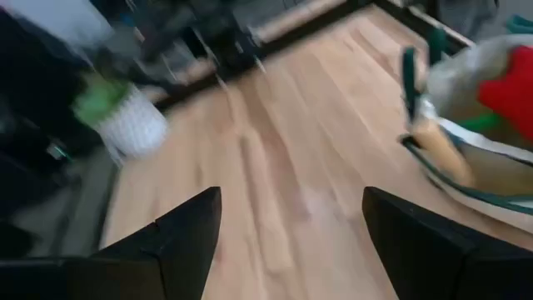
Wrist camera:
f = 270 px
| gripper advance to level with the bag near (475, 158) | 11 centimetres |
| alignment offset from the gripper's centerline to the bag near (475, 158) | right by 16 centimetres / down by 3 centimetres |
